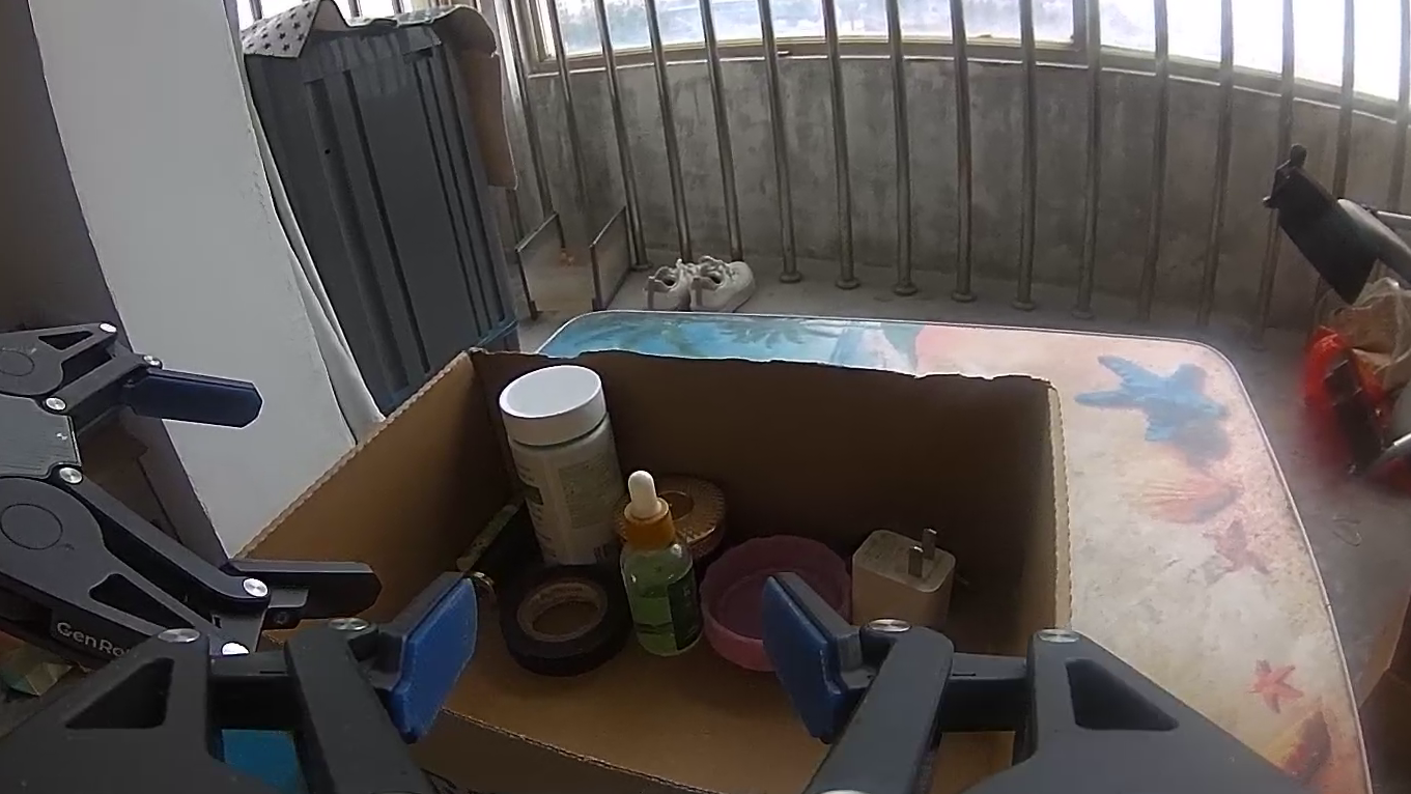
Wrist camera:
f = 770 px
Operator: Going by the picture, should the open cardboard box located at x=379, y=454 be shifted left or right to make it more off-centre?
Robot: left
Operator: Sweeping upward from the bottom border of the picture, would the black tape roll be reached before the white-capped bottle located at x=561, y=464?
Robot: yes
